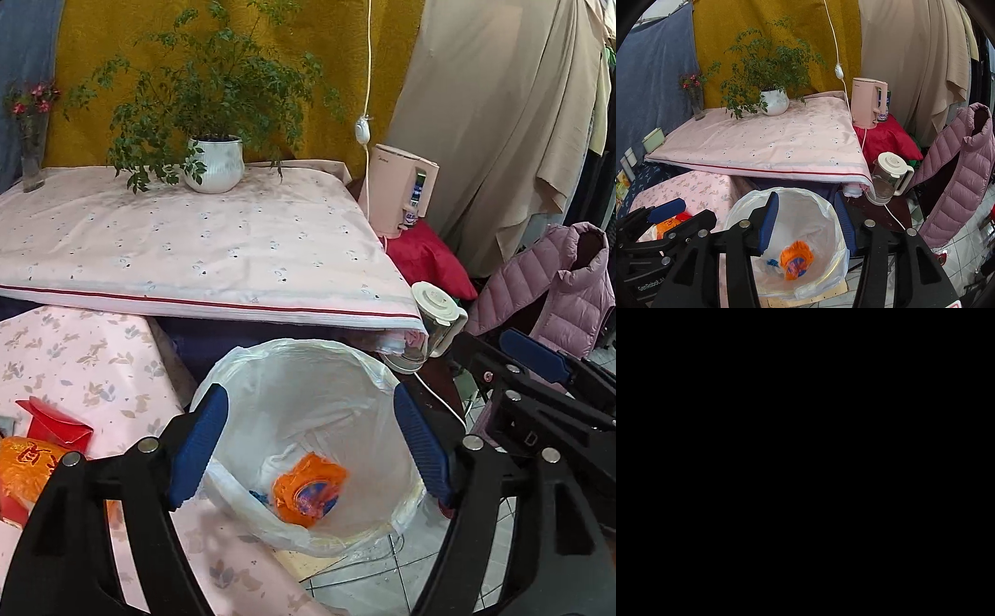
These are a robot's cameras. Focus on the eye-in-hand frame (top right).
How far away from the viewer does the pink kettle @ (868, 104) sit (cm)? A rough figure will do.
61cm
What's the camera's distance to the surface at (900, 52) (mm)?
511mm
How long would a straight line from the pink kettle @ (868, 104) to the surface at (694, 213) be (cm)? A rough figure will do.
79cm
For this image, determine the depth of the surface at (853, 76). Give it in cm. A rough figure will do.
70cm
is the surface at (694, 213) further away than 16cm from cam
Yes
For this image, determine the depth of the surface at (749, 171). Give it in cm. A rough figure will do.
41cm
